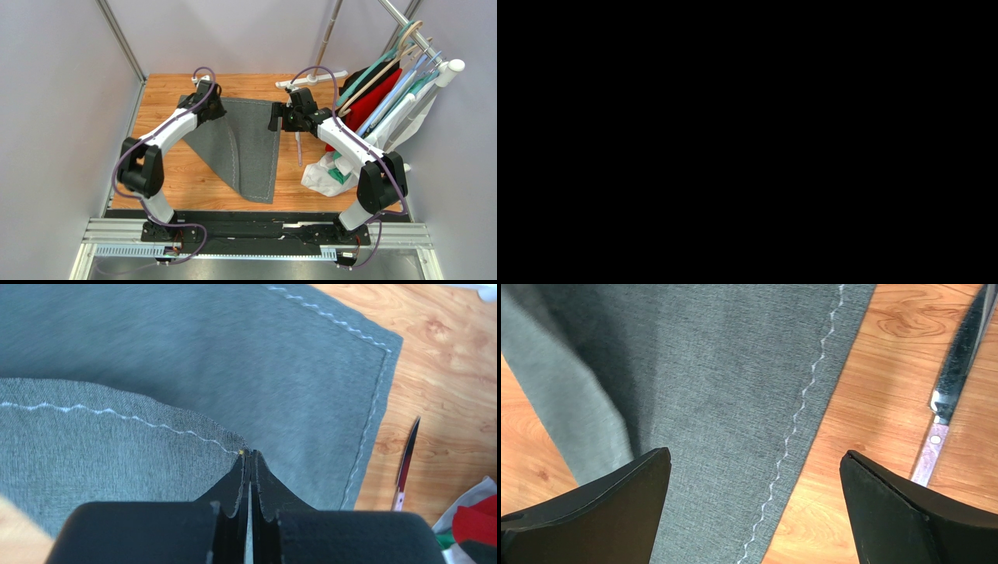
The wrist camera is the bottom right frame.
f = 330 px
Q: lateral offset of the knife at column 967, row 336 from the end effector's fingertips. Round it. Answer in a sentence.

In the left-right direction, the knife at column 967, row 336 is displaced from the claw by 15 centimeters right.

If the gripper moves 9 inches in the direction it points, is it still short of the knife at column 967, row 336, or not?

nope

